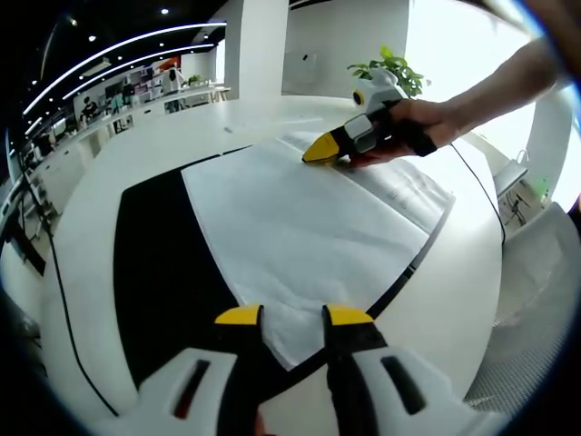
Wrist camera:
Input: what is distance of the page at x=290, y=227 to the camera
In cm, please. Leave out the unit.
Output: 17.9
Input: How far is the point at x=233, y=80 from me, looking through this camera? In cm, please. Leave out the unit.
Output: 213.7
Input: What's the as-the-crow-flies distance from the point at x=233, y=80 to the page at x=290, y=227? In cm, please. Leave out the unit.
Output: 291.8
